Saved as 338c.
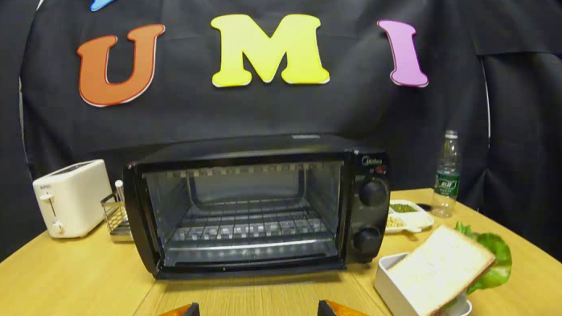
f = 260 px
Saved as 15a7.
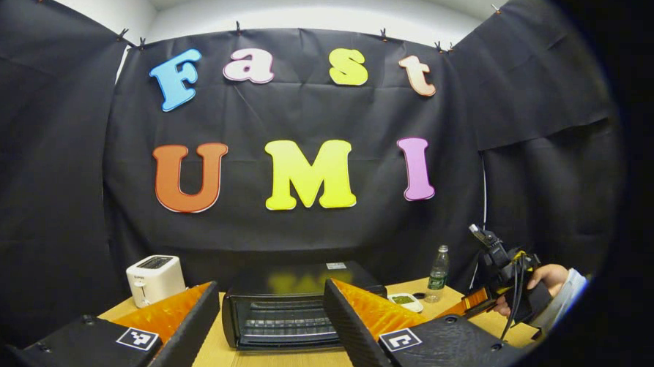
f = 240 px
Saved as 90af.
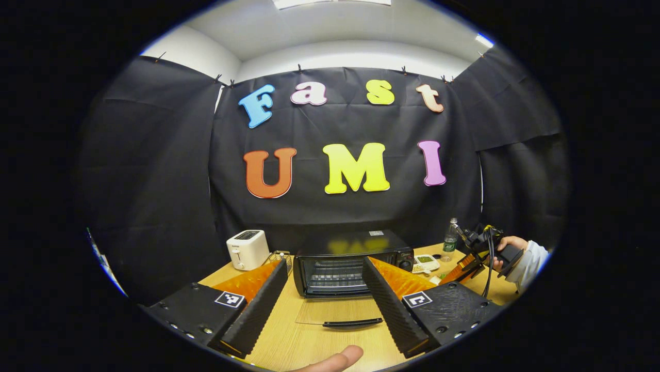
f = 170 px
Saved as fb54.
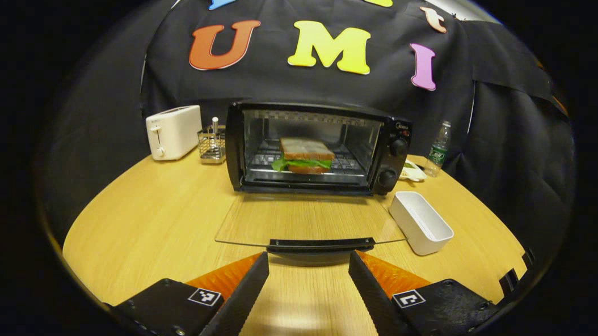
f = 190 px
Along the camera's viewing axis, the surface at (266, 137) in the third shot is 32 inches out.
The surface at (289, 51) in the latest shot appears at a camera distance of 22 inches.
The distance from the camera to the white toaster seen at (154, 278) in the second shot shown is 17 inches.
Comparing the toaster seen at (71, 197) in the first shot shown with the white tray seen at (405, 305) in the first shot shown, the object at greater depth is the toaster.
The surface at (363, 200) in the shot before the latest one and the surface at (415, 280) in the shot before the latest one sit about 28 inches from each other.
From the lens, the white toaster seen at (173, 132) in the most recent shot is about 16 inches away.
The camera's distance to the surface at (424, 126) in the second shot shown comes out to 37 inches.
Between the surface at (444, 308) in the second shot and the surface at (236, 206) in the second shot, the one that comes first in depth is the surface at (444, 308) in the second shot.
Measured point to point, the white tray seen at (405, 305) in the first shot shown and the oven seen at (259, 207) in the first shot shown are 13 inches apart.
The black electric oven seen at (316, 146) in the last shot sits 14 inches from the camera.
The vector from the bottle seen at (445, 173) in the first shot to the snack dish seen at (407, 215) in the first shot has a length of 5 inches.
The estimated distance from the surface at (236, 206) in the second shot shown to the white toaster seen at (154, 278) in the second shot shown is 16 inches.
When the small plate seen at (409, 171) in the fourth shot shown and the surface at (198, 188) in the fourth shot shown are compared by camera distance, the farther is the small plate seen at (409, 171) in the fourth shot shown.
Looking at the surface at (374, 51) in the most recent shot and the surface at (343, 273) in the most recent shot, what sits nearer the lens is the surface at (343, 273) in the most recent shot.
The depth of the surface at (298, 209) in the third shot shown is 32 inches.
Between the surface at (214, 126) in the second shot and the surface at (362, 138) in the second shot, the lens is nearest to the surface at (214, 126) in the second shot.
